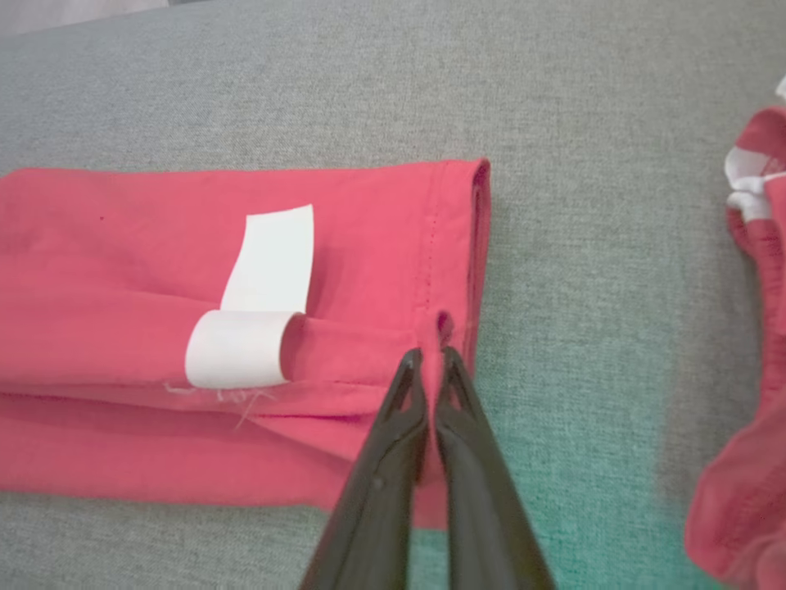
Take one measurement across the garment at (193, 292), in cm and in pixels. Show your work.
Real size: about 12.1 cm
Opposite edges: (191, 172), (198, 501)
Size in the image = sqrt((198 - 191)^2 + (501 - 172)^2) = 329 px
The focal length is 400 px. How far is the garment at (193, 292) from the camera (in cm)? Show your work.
Distance from the camera = focal length * real size / size in the image = 400 * 12.1 / 329 = 14.7 cm
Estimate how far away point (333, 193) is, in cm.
14.5
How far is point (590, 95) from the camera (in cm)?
16.3
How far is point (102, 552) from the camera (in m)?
0.13
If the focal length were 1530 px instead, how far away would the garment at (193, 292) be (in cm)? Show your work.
Distance from the camera = focal length * real size / size in the image = 1530 * 12.1 / 329 = 56.3 cm
